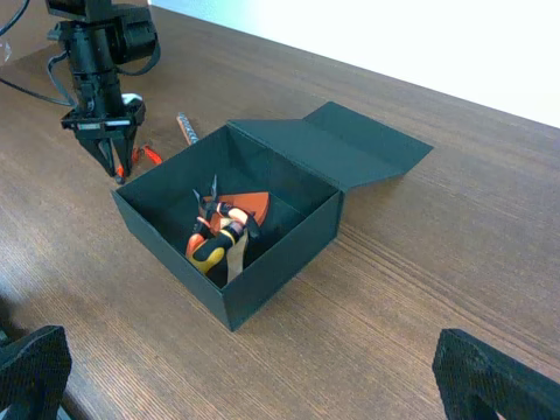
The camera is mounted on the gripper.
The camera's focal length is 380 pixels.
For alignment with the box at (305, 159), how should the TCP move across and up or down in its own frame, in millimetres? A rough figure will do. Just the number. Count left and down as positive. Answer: -64, 68
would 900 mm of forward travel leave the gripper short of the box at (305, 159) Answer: No
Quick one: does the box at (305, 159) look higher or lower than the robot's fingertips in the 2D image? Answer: Higher
